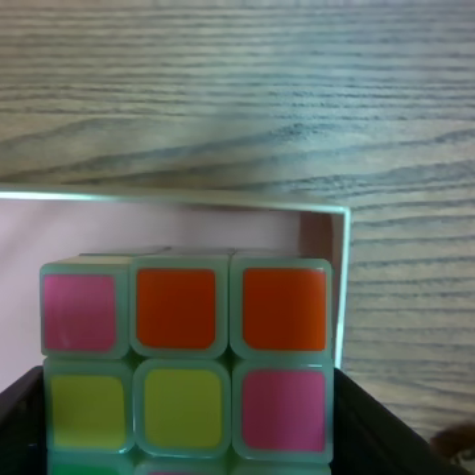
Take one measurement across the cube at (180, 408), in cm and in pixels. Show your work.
Physical span: about 1.8 cm
Edges: (135, 408), (230, 408)
Span in pixels = 230 - 135 = 95 px
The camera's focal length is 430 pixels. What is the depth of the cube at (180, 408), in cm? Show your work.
Depth = focal length * physical span / span in pixels = 430 * 1.8 / 95 = 8.1 cm
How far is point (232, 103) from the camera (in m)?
0.20
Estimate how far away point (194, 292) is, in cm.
8.1
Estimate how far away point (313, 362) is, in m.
0.08
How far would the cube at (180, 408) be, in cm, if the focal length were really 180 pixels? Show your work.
Depth = focal length * physical span / span in pixels = 180 * 1.8 / 95 = 3.4 cm
